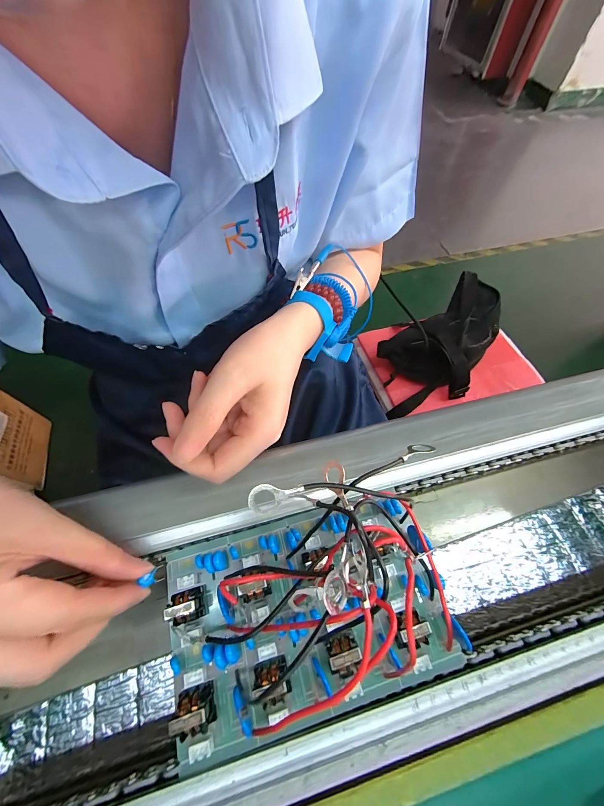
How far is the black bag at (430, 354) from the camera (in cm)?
54.3
